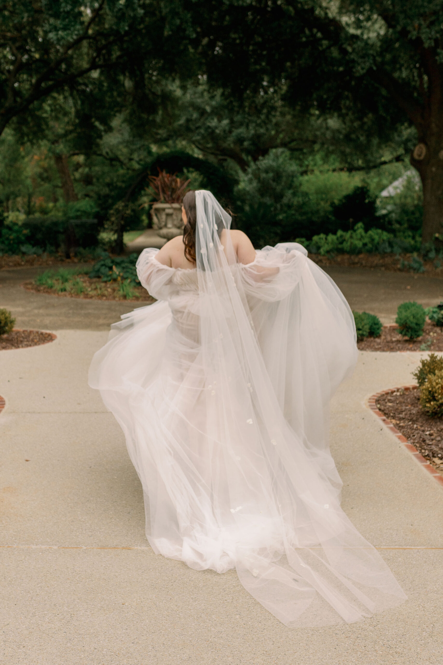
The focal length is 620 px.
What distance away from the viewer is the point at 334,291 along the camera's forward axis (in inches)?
150

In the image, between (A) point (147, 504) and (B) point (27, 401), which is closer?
(A) point (147, 504)

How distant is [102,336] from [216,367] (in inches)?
189

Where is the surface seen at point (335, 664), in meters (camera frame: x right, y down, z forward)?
(0.42, 1.22, 2.28)

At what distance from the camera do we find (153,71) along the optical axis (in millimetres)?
17109

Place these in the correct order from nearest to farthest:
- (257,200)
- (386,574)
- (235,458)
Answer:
(386,574) → (235,458) → (257,200)

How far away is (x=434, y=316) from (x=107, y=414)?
16.6 feet

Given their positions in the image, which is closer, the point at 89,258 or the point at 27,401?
the point at 27,401

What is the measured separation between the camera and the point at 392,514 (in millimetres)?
3518

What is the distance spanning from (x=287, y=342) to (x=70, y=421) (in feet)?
7.13

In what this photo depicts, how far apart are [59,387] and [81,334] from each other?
2428mm

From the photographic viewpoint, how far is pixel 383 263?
54.8 ft

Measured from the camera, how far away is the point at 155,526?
3.20 m

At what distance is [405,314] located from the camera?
7.77m

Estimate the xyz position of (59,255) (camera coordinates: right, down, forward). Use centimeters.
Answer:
(-469, -223, 1783)

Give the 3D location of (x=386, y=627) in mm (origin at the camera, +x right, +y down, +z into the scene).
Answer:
(668, 1193, 2498)

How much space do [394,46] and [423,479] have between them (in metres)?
15.4

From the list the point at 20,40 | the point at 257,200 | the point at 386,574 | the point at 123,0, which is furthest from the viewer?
the point at 257,200

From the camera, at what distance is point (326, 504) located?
133 inches

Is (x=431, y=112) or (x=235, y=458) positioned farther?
(x=431, y=112)

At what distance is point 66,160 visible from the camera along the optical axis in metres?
28.7

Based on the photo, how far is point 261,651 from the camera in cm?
236

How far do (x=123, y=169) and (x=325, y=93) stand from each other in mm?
12461
